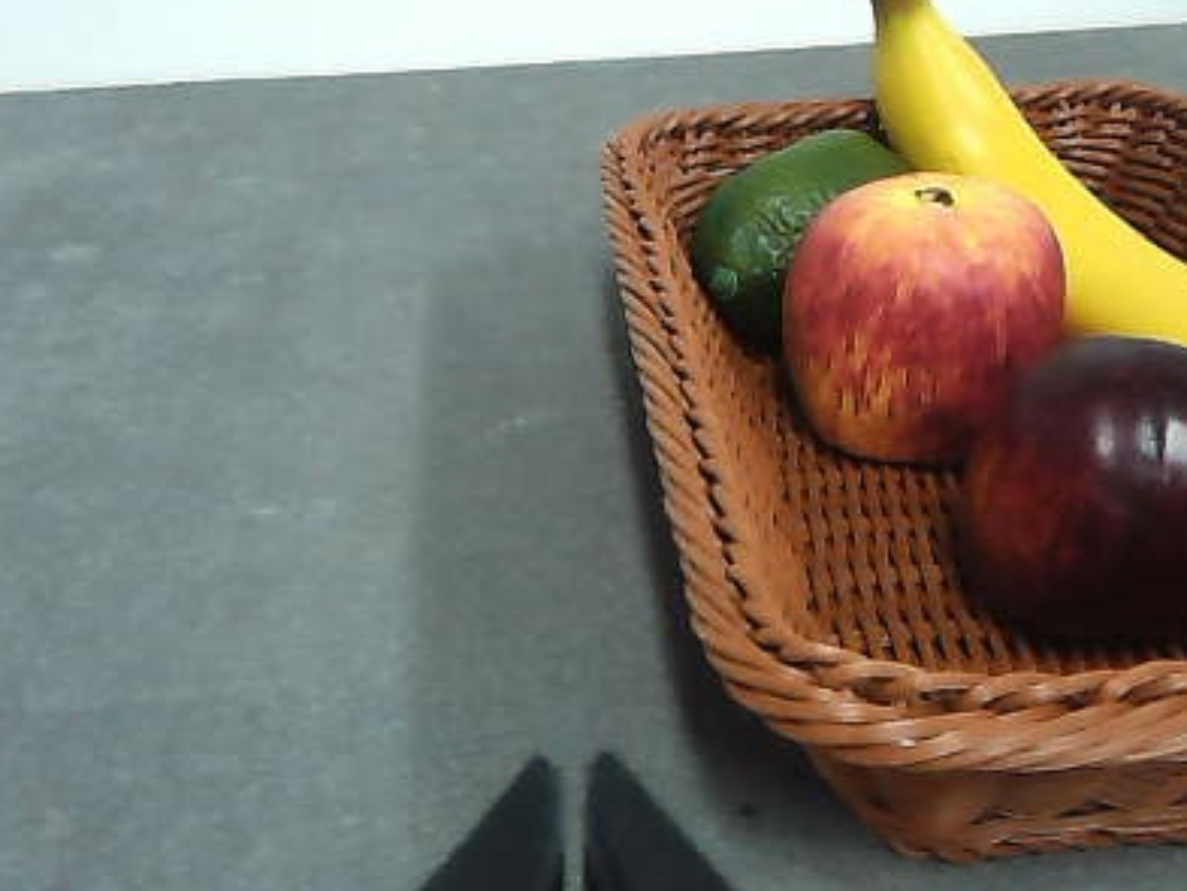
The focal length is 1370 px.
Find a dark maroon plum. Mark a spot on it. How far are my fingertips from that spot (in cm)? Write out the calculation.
Where the fingertips would meet: at (586, 796), depth ~ 12.3 cm
Dark maroon plum: at (1128, 472), depth ~ 26.3 cm
Forward = object depth - fingertip depth = 26.3 - 12.3 = 14.0 cm
Right of the fingertips ~ 10.4 cm
Down from the fingertips ~ -2.9 cm
Total distance = sqrt(forward**2 + right**2 + down**2) = sqrt(14.0**2 + 10.4**2 + (-2.9)**2) = 17.7 cm
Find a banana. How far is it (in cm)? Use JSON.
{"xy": [952, 119], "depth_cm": 40.0}
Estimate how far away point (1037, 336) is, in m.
0.330
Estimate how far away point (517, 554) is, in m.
0.347
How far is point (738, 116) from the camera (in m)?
0.444
